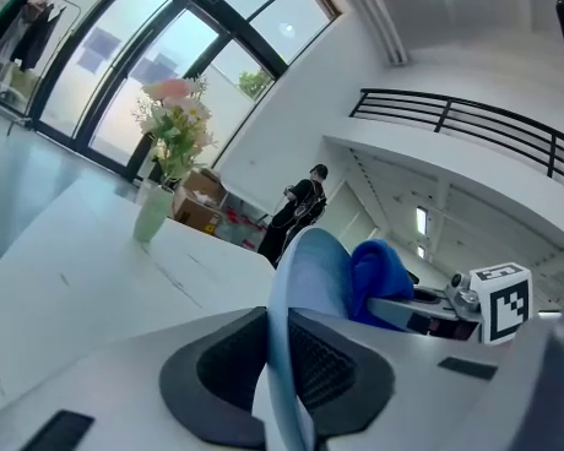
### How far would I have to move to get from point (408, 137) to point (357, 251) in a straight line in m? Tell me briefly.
The direct distance between point (408, 137) and point (357, 251) works out to 2.68 m.

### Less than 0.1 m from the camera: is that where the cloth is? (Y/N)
N

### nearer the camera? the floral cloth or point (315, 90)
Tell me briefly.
There isn't a floral cloth in this view.

